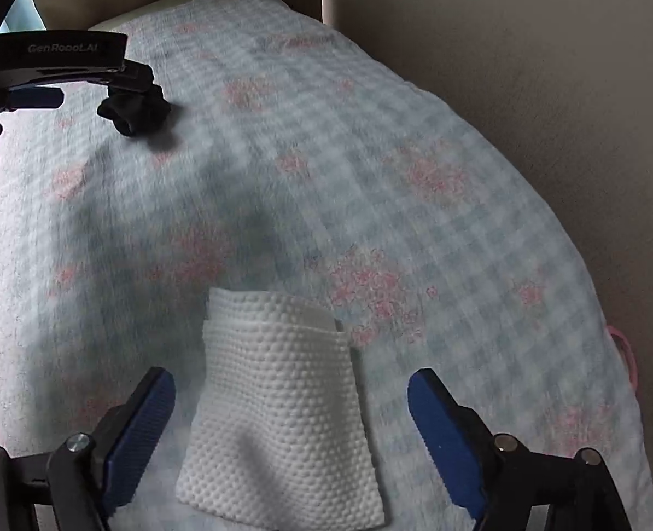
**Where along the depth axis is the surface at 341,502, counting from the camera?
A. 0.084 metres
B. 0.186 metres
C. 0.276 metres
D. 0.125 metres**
D

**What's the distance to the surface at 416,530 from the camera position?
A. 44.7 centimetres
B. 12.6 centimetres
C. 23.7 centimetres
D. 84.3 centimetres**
B

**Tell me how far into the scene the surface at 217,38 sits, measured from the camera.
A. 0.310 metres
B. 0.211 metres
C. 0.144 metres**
A

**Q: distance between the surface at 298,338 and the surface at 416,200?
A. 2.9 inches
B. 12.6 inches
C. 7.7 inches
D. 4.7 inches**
D

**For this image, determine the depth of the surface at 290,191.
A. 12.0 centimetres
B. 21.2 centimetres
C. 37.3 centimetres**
B

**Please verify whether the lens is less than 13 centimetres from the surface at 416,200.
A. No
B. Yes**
A

